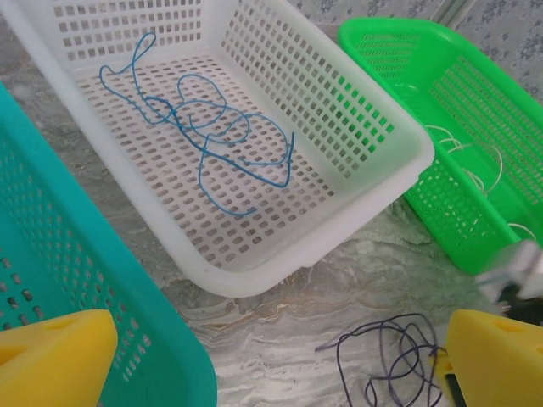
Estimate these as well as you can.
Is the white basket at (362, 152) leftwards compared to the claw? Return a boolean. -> false
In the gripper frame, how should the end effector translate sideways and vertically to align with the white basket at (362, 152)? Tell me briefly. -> The gripper should go 0.088 meters right and 0.031 meters down.
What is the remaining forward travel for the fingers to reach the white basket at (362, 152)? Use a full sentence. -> Along where the gripper points, the separation between its tips and the white basket at (362, 152) is 0.277 meters.
